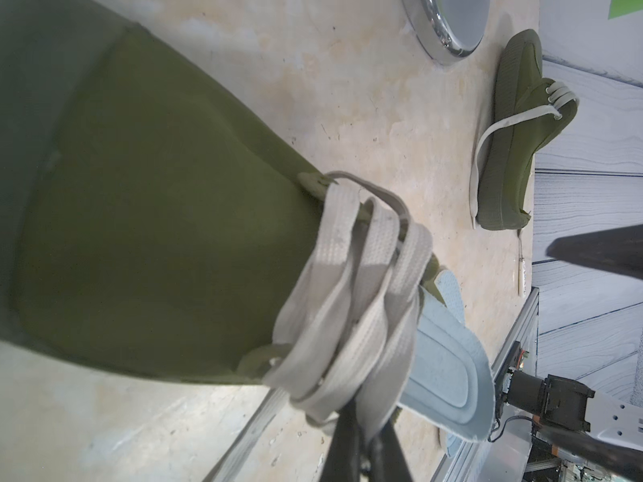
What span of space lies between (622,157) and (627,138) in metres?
0.035

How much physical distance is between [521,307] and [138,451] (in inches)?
27.40

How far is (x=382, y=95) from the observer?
8.13 inches

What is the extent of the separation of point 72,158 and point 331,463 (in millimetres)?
117

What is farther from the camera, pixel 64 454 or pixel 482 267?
pixel 482 267

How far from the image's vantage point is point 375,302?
3.23 inches

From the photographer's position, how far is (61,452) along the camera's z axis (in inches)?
4.25

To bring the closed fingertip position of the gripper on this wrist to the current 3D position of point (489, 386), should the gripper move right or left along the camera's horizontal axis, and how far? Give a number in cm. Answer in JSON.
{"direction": "right", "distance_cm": 7.4}

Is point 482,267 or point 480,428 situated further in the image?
point 482,267

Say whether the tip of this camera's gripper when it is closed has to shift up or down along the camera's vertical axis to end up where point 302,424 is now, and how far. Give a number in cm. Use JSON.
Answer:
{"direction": "down", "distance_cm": 6.0}

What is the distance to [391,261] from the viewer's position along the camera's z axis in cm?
9.0

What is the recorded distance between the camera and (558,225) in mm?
588

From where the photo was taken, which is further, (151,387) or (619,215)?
(619,215)

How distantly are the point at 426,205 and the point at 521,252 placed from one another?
409 mm

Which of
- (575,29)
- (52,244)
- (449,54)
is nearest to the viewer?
(52,244)

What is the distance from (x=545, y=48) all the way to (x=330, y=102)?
2.025 ft

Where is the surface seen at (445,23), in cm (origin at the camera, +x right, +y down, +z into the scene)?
(10.4, -16.9, 21.9)

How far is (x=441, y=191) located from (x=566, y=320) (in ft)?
2.379

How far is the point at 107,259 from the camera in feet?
0.345

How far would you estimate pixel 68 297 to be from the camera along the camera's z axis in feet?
0.334

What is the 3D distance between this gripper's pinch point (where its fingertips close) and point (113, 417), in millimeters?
99

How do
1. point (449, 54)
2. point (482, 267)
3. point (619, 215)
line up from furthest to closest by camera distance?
point (619, 215) → point (482, 267) → point (449, 54)

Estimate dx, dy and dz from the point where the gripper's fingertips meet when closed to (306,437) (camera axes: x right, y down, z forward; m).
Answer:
(-0.021, 0.071, 0.088)

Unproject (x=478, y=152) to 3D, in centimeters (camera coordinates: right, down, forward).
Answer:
(20.1, -10.5, 32.5)

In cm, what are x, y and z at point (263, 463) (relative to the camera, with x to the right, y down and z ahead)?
(-3.4, 12.4, 16.0)

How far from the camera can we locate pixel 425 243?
0.299 feet

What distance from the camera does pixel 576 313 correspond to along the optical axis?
25.84 inches
